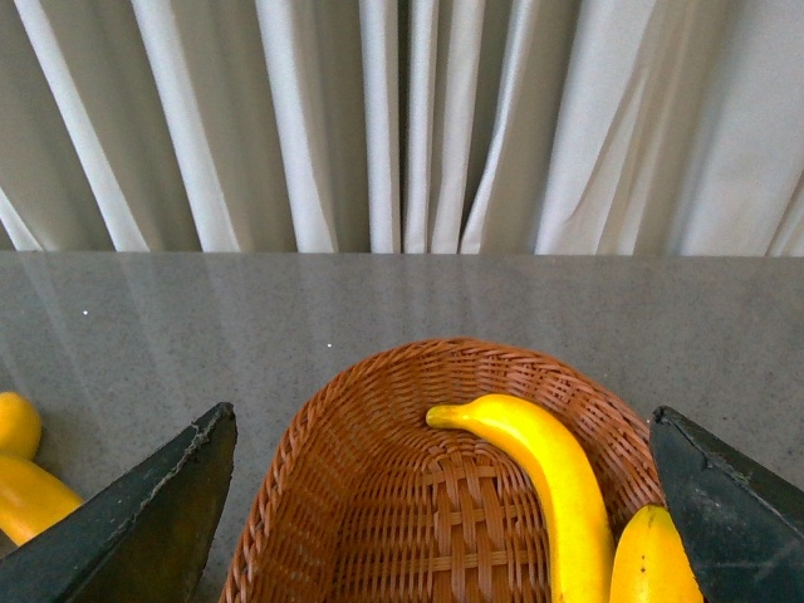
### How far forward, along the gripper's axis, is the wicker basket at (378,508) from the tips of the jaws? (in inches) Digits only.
5.8

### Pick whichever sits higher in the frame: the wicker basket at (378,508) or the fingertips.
The fingertips.

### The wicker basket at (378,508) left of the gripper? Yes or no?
Yes.

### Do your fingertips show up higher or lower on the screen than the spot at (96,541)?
Higher.

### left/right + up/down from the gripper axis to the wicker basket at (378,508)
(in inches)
left by 1.0 and down by 8.5

